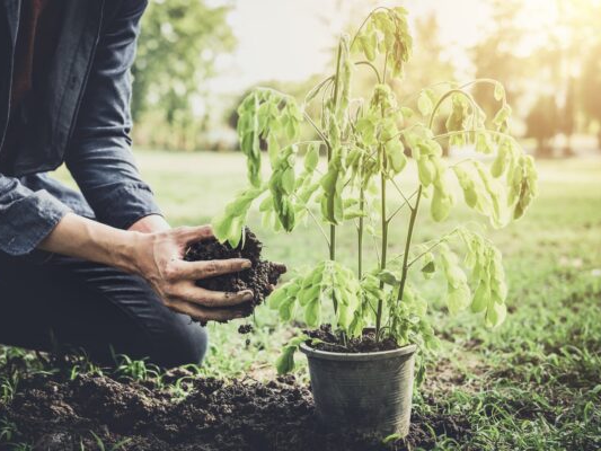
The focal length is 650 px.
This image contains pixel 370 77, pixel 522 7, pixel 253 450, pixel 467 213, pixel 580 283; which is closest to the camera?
pixel 253 450

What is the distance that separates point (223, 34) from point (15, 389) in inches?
1567

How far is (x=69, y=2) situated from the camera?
2.93 metres

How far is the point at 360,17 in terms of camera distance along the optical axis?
2425 centimetres

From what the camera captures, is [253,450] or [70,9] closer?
[253,450]

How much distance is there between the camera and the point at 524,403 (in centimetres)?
265

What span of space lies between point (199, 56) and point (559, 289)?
3741 centimetres

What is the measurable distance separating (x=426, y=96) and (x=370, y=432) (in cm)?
111

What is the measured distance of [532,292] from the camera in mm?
4658

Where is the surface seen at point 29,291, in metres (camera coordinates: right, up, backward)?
(-1.30, -0.32, -3.12)

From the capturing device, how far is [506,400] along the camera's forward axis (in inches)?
105

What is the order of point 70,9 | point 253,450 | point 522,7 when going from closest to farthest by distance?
point 253,450, point 70,9, point 522,7

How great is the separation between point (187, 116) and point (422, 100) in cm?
3956

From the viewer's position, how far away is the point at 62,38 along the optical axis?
2914 mm

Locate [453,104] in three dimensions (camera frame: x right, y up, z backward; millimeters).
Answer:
(487, 385, -2084)

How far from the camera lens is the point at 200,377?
9.29 ft

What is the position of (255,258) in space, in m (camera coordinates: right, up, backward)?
(-0.16, -0.12, -2.28)

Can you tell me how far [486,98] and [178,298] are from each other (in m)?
39.5

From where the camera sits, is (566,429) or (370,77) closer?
(566,429)

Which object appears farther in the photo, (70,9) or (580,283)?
(580,283)

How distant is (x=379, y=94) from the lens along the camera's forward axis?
197 cm

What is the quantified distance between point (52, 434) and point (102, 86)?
5.76 feet

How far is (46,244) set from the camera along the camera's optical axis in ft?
7.88
